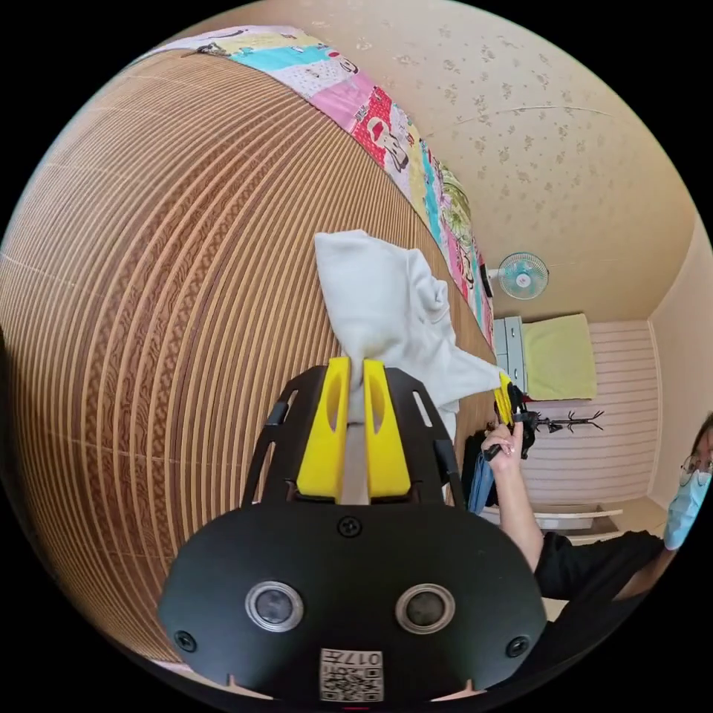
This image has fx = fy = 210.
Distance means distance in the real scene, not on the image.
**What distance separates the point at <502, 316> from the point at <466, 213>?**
The point at <502, 316> and the point at <466, 213> are 183.9 centimetres apart.

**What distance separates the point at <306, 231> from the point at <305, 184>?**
The point at <306, 231> and the point at <305, 184> are 7.4 centimetres apart.

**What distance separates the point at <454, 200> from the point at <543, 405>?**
The point at <454, 200> and the point at <543, 405> are 254.3 centimetres apart.

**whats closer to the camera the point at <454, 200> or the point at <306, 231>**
Of the point at <454, 200> and the point at <306, 231>, nearest the camera position is the point at <306, 231>.

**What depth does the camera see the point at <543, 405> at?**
The point at <543, 405> appears at a camera distance of 195.4 centimetres.

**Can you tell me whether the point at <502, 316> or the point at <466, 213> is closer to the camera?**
Between the point at <502, 316> and the point at <466, 213>, the one closer to the camera is the point at <466, 213>.

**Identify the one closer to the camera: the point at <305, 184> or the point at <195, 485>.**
Of the point at <305, 184> and the point at <195, 485>, nearest the camera position is the point at <195, 485>.

